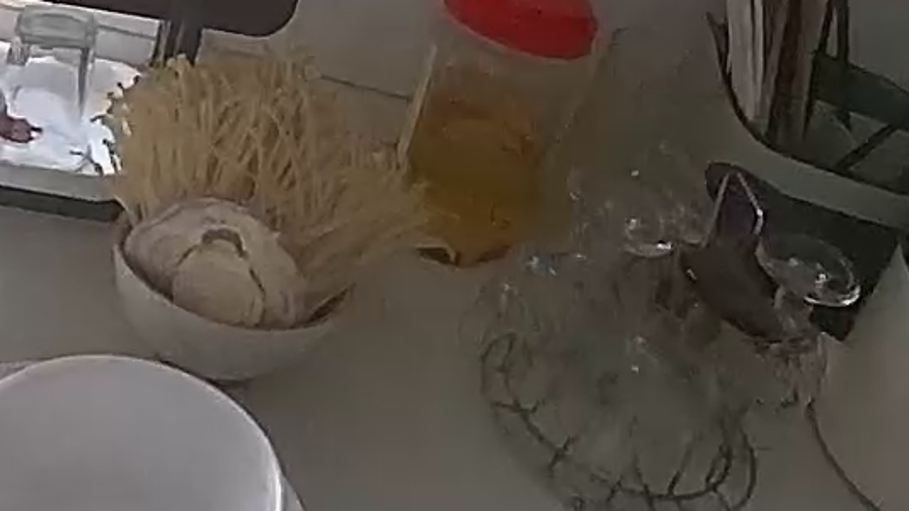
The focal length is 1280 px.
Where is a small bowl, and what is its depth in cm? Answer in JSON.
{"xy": [150, 309], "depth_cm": 57.5}
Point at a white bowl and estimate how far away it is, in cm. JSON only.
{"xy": [113, 494], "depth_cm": 50.2}
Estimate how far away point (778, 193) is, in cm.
74.0
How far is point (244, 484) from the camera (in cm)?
47.4
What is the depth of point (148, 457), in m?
0.50
